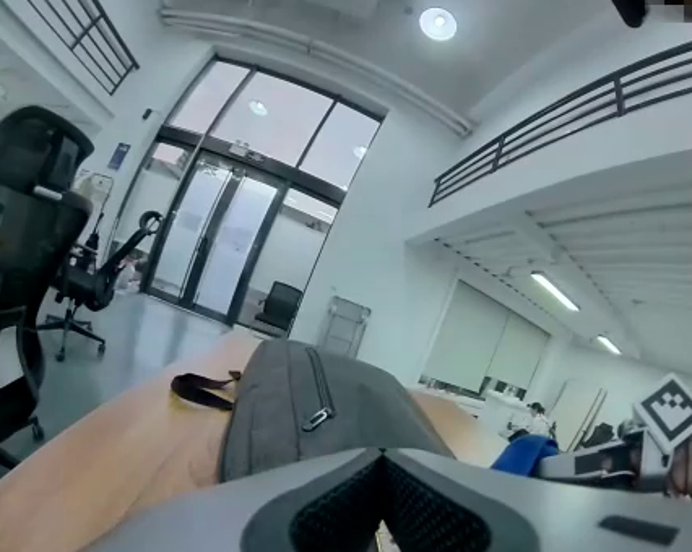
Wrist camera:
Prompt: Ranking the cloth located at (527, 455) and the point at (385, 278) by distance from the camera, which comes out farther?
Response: The point at (385, 278)

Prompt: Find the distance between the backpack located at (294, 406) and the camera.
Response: About 0.23 metres

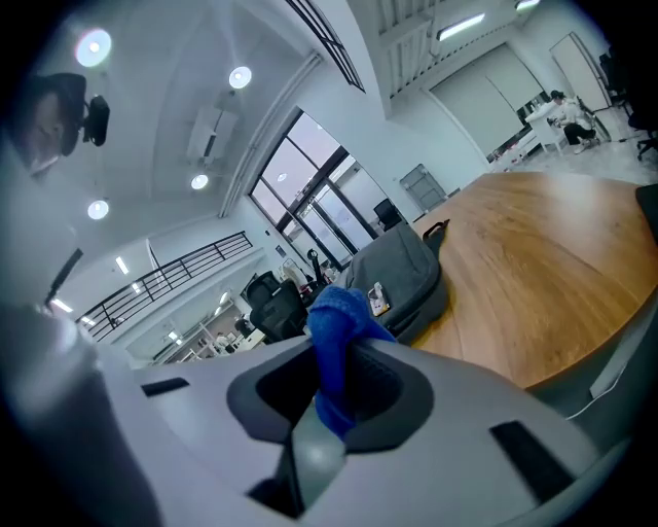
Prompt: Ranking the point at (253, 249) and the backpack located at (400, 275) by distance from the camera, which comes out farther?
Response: The point at (253, 249)

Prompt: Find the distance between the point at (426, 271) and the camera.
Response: About 0.31 metres

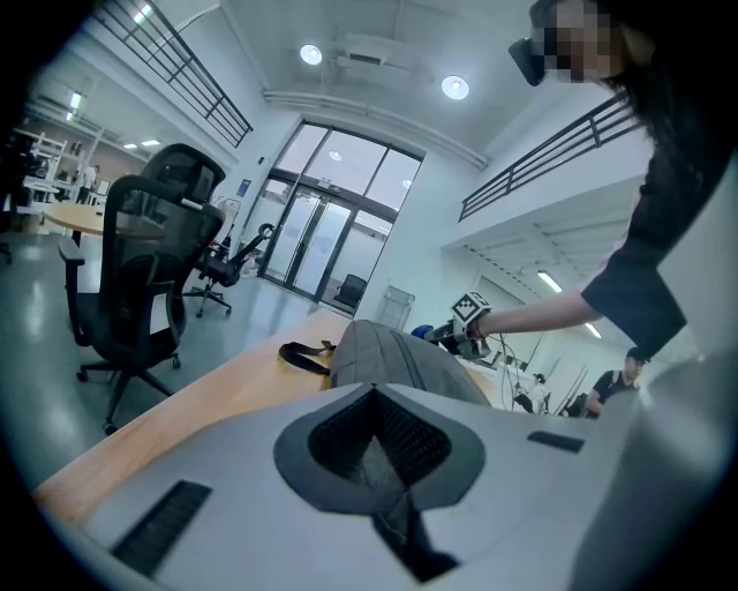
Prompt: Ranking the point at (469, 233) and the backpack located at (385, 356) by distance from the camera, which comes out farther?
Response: The point at (469, 233)

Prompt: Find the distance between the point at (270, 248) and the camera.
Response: About 3.84 metres

